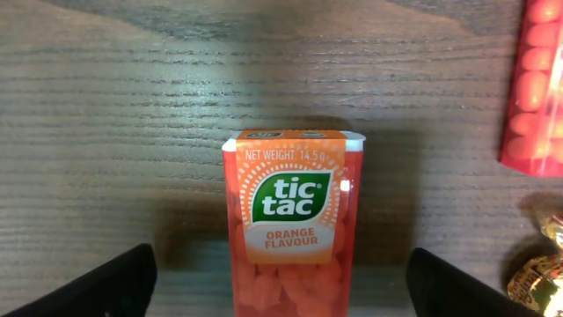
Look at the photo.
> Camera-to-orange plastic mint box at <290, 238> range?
About 7.9 centimeters.
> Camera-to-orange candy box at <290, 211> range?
About 7.7 centimeters.
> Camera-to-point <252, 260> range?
About 8.1 centimeters.
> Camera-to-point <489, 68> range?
About 8.1 centimeters.
